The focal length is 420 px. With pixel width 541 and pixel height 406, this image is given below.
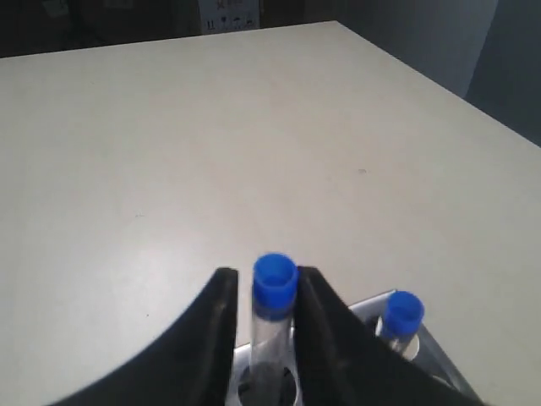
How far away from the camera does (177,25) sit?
165.8cm

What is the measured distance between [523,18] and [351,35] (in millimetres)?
337

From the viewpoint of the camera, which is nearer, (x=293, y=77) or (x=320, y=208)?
(x=320, y=208)

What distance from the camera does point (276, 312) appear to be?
0.343 feet

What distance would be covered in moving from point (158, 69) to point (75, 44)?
0.99 metres

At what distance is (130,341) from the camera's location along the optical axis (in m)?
0.26

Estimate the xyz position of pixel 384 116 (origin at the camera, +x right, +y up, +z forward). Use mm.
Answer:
(135, 81, 489)

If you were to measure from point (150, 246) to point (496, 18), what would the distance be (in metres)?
0.84

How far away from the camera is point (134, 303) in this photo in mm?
278

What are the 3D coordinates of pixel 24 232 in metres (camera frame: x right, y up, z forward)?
(-0.190, -0.036, 0.326)

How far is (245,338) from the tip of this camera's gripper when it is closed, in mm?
155

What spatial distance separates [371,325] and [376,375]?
0.344 ft

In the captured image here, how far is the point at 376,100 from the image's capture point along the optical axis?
0.52m

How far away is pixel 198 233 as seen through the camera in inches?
13.01

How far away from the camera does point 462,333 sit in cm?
26.7

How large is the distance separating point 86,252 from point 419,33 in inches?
40.16

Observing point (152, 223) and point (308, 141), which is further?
point (308, 141)

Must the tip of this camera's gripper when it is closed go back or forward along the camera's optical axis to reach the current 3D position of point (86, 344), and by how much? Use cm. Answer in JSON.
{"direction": "forward", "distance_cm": 13.4}

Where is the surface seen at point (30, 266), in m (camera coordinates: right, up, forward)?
(-0.171, -0.058, 0.300)

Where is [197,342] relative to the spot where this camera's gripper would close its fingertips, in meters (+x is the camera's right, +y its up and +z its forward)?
(-0.013, 0.003, -0.043)

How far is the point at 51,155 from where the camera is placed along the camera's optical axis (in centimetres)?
40.9

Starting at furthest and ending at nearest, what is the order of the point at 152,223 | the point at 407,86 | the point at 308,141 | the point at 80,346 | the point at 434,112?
the point at 407,86, the point at 434,112, the point at 308,141, the point at 152,223, the point at 80,346

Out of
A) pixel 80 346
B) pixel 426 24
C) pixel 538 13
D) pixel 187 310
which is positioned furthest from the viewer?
pixel 426 24

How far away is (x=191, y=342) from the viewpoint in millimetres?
78

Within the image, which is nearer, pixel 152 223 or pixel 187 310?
pixel 187 310

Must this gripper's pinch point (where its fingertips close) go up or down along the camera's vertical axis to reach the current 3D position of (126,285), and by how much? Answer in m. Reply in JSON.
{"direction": "down", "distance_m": 0.037}

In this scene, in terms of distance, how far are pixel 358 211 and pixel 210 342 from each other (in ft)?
0.96
